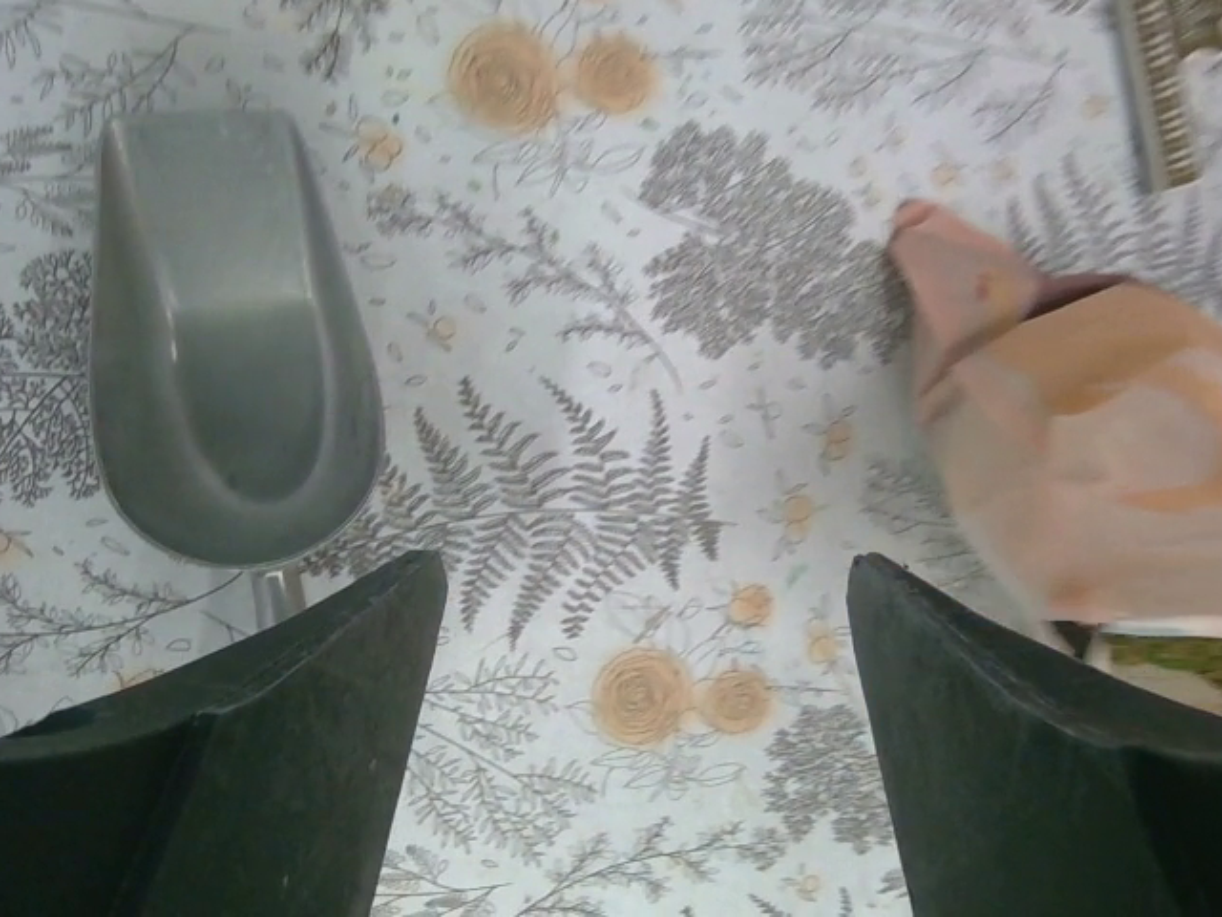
The grey scoop length?
A. 286 millimeters
B. 1212 millimeters
C. 139 millimeters
D. 588 millimeters
C
